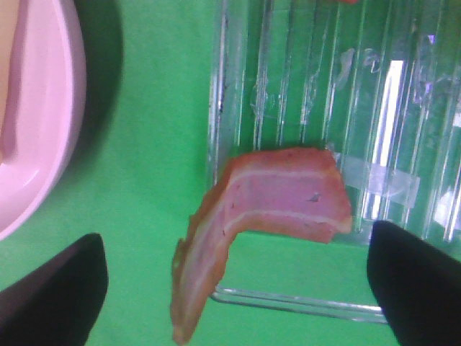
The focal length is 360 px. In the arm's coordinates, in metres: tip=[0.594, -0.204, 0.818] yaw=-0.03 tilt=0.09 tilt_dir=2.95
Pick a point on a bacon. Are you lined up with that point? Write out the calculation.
Bacon: at (280, 202)
Going straight down, the gripper lands at: (238, 189)
Error right in the picture ≈ 0.021 m
Error up in the picture ≈ -0.011 m
Picture right, in the arm's axes = (cos(yaw), sin(yaw)) = (cos(-0.03), sin(-0.03)) = (1.000, -0.030)
Picture up, in the arm's axes = (-sin(yaw), cos(yaw)) = (0.030, 1.000)
Move = error right * picture right + error up * picture up = 0.021 * (1.000, -0.030) + (-0.011) * (0.030, 1.000) = (0.021, -0.012) m
New position = tip + move = (0.594, -0.204) + (0.021, -0.012) = (0.615, -0.216) m
Length of the move = sqrt(0.021^2 + (-0.012)^2) = 0.024 m
Lined up (within 0.02 m)? 0.024 >= 0.02, so no
